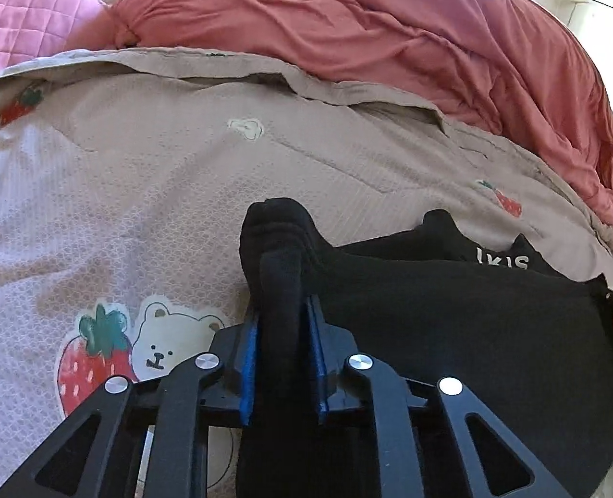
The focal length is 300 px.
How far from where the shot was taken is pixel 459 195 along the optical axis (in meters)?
0.263

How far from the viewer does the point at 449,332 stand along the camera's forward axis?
0.426 feet

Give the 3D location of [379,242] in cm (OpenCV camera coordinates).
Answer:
(4.5, -0.4, 17.8)

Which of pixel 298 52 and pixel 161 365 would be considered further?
pixel 298 52

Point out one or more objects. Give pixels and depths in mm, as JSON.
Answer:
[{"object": "black garment", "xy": [473, 337], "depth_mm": 130}, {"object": "rumpled red duvet", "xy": [401, 35], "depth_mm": 349}, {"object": "beige sheet", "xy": [166, 198], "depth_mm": 161}, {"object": "beige strawberry-bear blanket", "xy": [114, 198], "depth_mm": 151}]

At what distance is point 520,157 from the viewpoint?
15.87 inches

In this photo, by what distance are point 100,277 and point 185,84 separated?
0.779 feet

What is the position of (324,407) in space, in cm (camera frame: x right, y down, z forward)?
(0.5, 4.0, 6.7)

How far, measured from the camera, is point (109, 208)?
14.6 centimetres

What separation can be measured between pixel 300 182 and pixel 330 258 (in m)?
0.091

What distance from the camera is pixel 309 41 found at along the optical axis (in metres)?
0.316

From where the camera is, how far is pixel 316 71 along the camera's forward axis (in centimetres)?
33.1

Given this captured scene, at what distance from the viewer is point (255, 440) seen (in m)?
0.090

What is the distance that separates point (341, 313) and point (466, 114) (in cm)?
50.6

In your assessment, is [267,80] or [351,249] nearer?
[351,249]

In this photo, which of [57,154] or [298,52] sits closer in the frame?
[57,154]

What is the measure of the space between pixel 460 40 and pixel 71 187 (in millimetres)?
552

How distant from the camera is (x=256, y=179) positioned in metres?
0.200
